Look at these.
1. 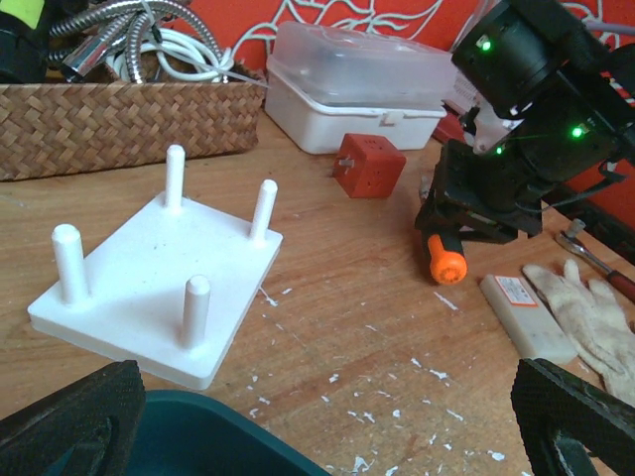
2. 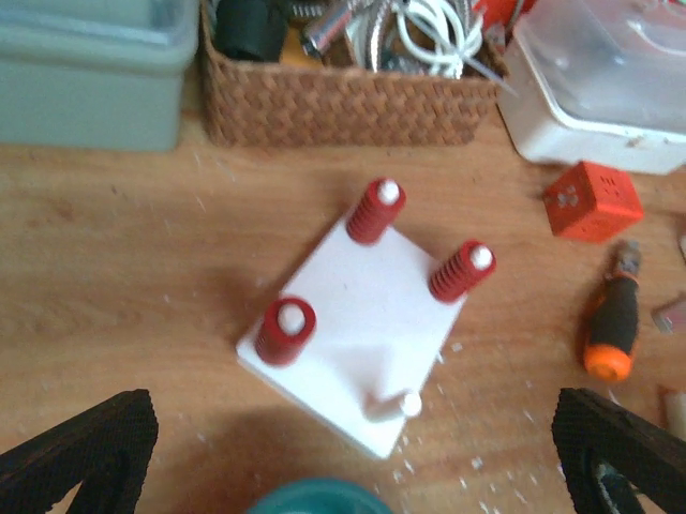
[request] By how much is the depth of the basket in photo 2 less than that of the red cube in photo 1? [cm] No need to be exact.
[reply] 11 cm.
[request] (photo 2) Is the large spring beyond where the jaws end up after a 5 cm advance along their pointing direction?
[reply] Yes.
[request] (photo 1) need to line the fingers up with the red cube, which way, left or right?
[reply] Right.
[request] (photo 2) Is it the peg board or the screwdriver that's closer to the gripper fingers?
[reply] The peg board.
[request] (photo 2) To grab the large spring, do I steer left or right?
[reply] Left.
